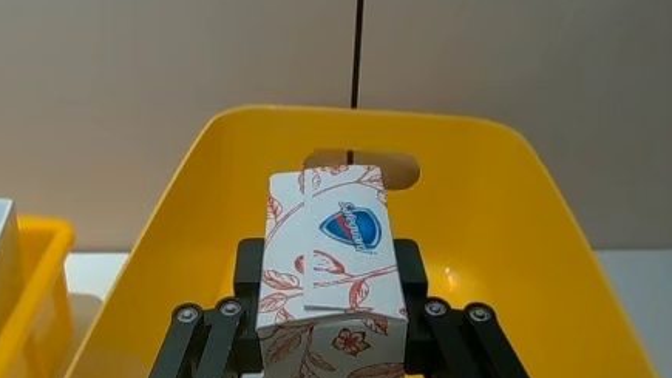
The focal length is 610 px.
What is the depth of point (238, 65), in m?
0.40
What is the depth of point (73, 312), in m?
0.40
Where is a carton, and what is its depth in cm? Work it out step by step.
Position in the image: (328, 272)
Opposite edges: (261, 278), (397, 273)
Size in pixels = sqrt((397 - 261)^2 + (278 - 273)^2) = 136 px
Actual size ≈ 3.4 cm
Depth = focal length * actual size / size in pixels = 610 * 3.4 / 136 = 15.2 cm
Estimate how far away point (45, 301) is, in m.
0.33
